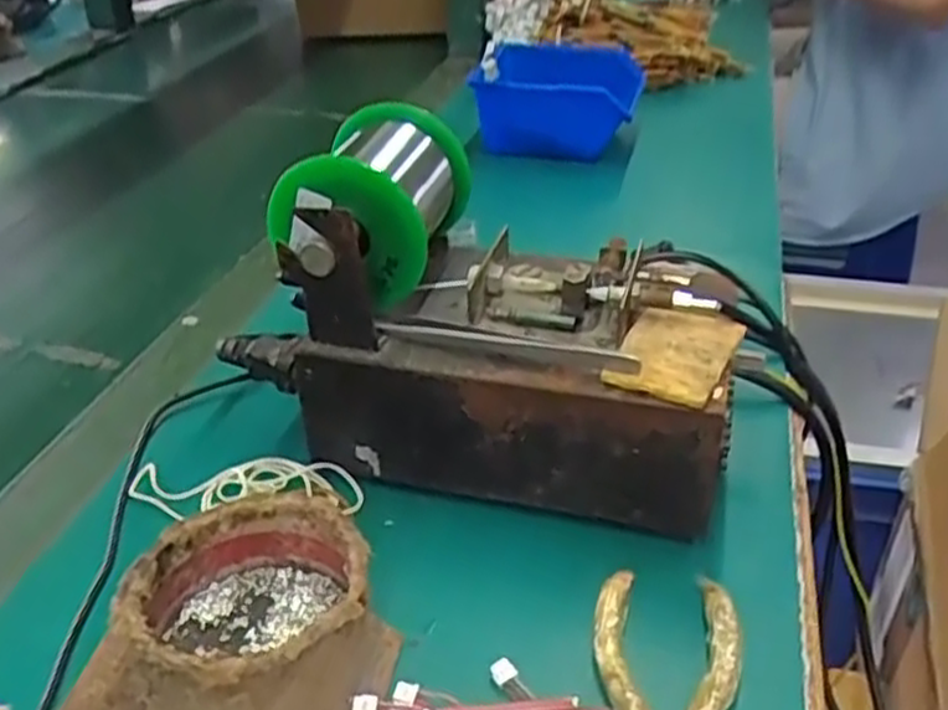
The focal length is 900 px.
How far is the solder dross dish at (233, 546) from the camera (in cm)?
31.9
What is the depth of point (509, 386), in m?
0.35
